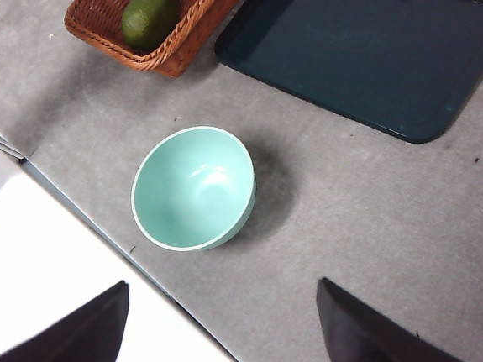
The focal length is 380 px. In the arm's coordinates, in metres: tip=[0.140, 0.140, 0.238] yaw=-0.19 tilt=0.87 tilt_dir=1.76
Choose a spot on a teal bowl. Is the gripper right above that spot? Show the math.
Teal bowl: pixel (194, 184)
Going straight down, the gripper lands at: (326, 339)
Error right in the image: about -0.117 m
Error up in the image: about 0.152 m
Image right, in the arm's axes = (cos(yaw), sin(yaw)) = (cos(-0.19), sin(-0.19)) = (0.982, -0.189)
Image up, in the arm's axes = (-sin(yaw), cos(yaw)) = (0.189, 0.982)
Move = error right * image right + error up * image up = -0.117 * (0.982, -0.189) + 0.152 * (0.189, 0.982) = (-0.086, 0.171) m
Goal = tip + move = (0.140, 0.140) + (-0.086, 0.171) = (0.054, 0.311) m
Distance to move = sqrt((-0.086)^2 + 0.171^2) = 0.191 m
Lined up (within 0.02 m)? 0.191 >= 0.02, so no
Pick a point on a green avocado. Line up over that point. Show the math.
Green avocado: pixel (149, 20)
Going straight down, the gripper lands at: (326, 339)
Error right in the image: about -0.156 m
Error up in the image: about 0.344 m
Image right, in the arm's axes = (cos(yaw), sin(yaw)) = (cos(-0.19), sin(-0.19)) = (0.982, -0.189)
Image up, in the arm's axes = (-sin(yaw), cos(yaw)) = (0.189, 0.982)
Move = error right * image right + error up * image up = -0.156 * (0.982, -0.189) + 0.344 * (0.189, 0.982) = (-0.088, 0.367) m
Goal = tip + move = (0.140, 0.140) + (-0.088, 0.367) = (0.052, 0.507) m
Distance to move = sqrt((-0.088)^2 + 0.367^2) = 0.377 m
Already lined up (within 0.02 m)? 0.377 >= 0.02, so no
